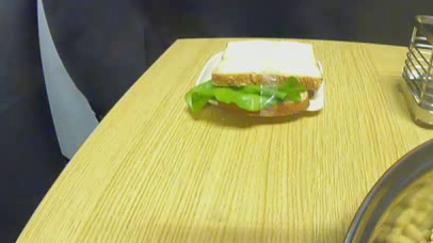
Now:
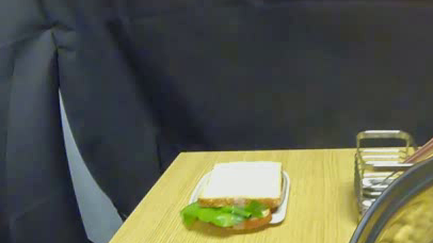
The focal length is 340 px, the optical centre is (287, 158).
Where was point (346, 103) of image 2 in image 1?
[375, 8]
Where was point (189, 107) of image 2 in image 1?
out of view
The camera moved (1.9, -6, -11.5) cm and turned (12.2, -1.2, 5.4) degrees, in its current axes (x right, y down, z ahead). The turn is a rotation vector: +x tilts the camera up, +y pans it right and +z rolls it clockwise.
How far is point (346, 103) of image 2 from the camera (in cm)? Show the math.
Match in image 1: (375, 8)
Lens distortion: too large to triangulate
Depth by eye ~ 67.0 cm
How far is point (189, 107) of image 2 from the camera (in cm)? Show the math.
Match in image 1: out of view, so can't triangulate
Depth by eye ~ 73.0 cm
